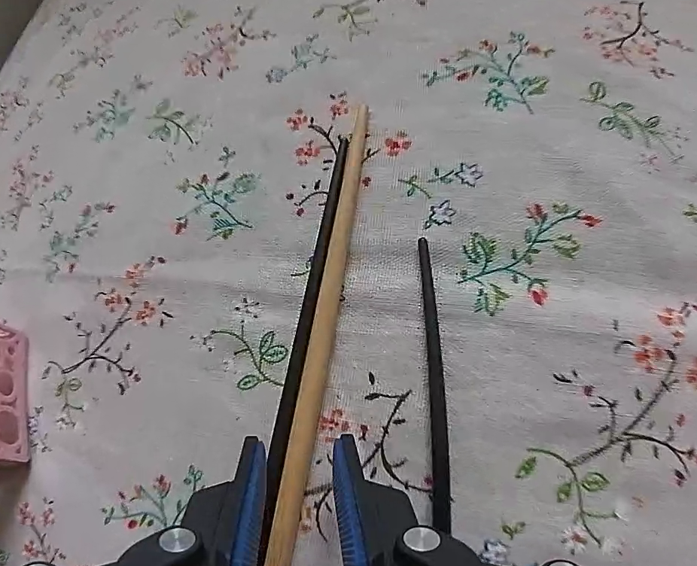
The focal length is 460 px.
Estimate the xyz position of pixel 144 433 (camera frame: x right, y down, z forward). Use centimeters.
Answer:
(-7.6, 5.5, 15.5)

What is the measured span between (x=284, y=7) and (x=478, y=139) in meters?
0.133

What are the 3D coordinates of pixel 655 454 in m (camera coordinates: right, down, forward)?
(0.093, 0.046, 0.109)

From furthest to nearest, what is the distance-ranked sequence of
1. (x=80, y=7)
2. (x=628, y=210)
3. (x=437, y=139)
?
(x=80, y=7) > (x=437, y=139) > (x=628, y=210)

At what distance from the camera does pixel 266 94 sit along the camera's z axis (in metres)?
0.194

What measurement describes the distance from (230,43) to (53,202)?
12.8 centimetres

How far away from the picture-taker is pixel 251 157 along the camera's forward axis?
183 mm

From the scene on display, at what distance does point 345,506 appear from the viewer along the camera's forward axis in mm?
90

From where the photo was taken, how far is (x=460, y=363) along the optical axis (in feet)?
0.445

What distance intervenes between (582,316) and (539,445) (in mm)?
41

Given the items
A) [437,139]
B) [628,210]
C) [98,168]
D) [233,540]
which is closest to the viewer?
[233,540]

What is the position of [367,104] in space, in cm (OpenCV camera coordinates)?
(0.9, -7.2, 17.7)

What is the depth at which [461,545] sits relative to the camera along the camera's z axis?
0.073m

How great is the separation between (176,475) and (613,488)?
0.145 meters

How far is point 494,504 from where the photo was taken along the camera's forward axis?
11.8 centimetres

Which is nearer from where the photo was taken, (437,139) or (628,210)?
(628,210)

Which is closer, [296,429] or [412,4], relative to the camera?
[296,429]

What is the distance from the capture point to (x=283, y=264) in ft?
0.535

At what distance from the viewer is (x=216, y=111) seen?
0.199 m

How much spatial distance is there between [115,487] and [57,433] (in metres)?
0.043

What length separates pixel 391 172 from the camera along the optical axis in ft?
0.538

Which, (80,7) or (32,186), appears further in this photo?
(80,7)
